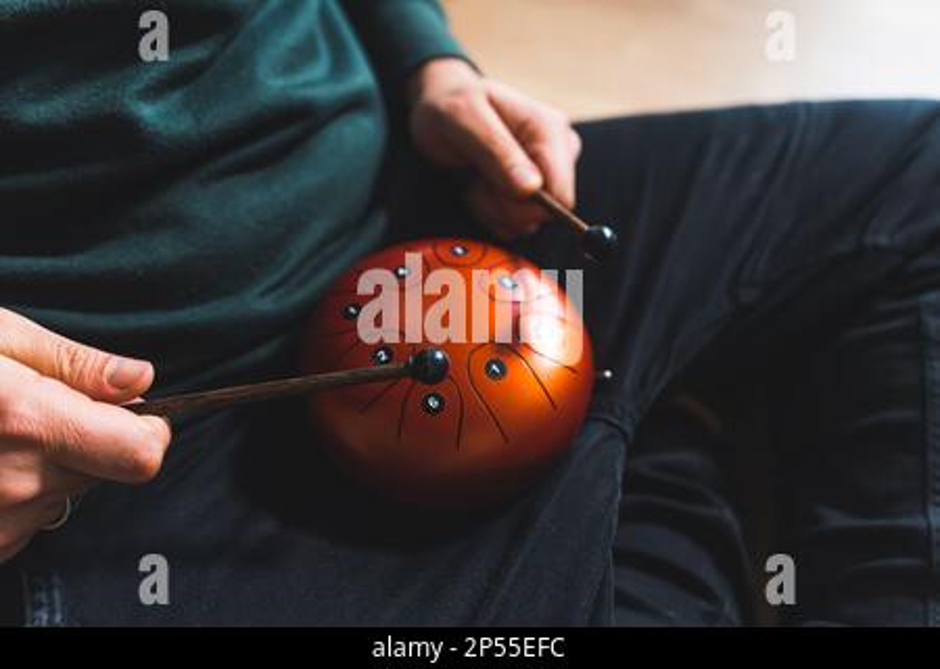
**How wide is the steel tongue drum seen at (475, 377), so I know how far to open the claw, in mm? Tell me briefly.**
About 153 mm, judging by the image.

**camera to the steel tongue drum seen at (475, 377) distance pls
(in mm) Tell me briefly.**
The depth is 737 mm.

